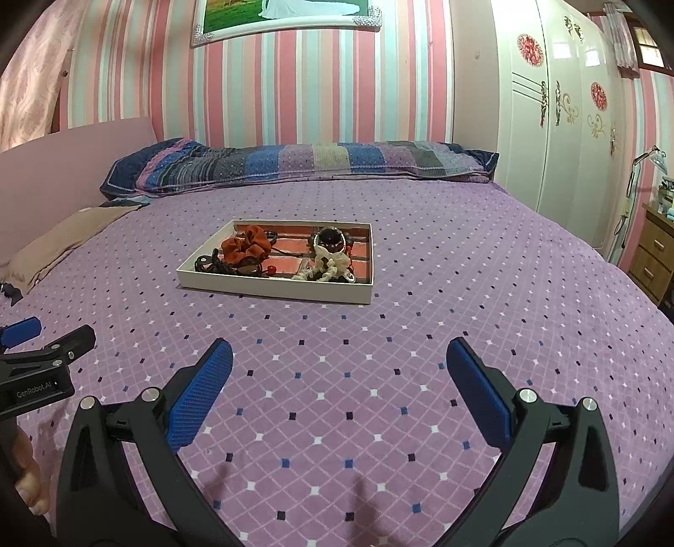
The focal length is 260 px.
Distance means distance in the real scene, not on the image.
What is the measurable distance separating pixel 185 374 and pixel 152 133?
2.232 m

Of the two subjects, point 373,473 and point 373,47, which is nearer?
point 373,473

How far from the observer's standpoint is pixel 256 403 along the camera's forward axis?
226 millimetres

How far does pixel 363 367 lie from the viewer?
27.1 centimetres

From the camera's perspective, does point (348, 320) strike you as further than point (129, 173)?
No

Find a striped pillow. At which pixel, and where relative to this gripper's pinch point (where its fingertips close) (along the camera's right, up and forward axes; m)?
(294, 166), offset (-0.192, 0.499, 0.991)

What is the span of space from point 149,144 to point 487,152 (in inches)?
90.01

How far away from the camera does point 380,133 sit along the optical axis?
5.345 ft

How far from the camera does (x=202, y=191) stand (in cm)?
108.4

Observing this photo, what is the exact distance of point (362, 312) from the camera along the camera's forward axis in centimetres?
36.0

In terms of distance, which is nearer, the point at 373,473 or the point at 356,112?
the point at 373,473

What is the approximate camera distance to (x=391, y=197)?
2.931 feet

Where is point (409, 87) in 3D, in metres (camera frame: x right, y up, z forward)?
(0.511, 1.261, 1.452)

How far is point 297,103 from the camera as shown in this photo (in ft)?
4.950

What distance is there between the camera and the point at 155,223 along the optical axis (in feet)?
2.355

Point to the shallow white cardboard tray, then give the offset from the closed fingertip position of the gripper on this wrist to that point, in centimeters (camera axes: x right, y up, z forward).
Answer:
(274,288), offset (-9.4, 0.5, 25.1)

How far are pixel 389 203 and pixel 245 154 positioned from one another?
0.856 metres

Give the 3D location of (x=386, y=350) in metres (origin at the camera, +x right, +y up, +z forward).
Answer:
(0.059, -0.097, 0.293)

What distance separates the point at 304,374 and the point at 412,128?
72.13 inches

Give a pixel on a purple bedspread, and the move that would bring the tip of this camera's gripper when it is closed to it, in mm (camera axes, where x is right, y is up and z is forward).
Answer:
[421,336], offset (107, -51, 182)
